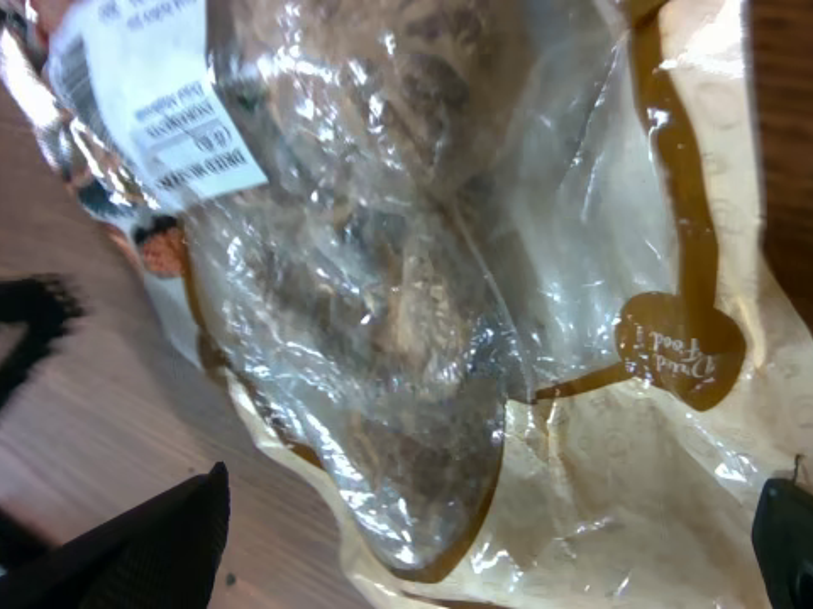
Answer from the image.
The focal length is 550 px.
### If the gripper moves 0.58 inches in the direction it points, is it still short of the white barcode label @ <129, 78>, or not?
Yes.

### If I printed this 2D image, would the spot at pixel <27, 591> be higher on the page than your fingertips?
No.

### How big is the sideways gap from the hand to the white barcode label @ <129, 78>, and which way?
Left by 2.5 inches.

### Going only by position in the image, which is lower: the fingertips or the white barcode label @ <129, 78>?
The fingertips.

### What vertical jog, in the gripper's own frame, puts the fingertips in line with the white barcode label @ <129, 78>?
Up by 2.6 inches.

